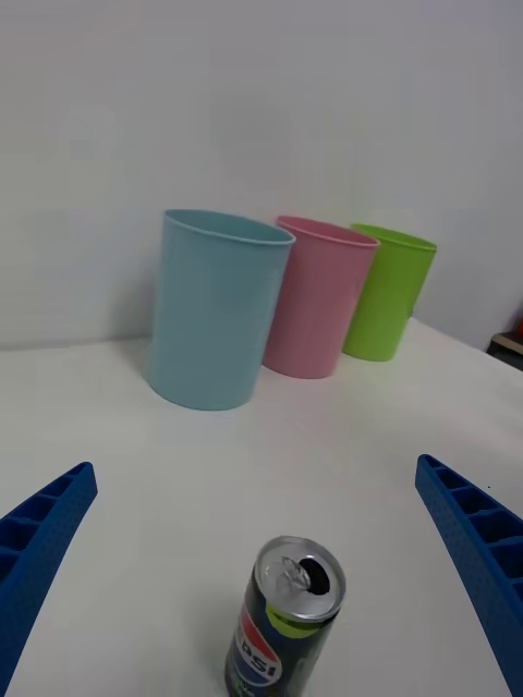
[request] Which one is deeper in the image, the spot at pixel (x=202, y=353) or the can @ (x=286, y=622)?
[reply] Looks like the spot at pixel (x=202, y=353).
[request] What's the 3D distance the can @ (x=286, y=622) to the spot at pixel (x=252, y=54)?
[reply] I get 25.9 in.
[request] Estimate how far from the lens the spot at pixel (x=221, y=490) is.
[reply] 16.7 in, roughly.
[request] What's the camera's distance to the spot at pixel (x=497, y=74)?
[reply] It's about 34.2 in away.
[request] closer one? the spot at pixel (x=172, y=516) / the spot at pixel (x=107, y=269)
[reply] The spot at pixel (x=172, y=516), I think.
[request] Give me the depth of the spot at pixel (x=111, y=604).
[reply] Roughly 11.8 in.
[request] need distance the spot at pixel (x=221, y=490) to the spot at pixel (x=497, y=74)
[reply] About 38.7 in apart.
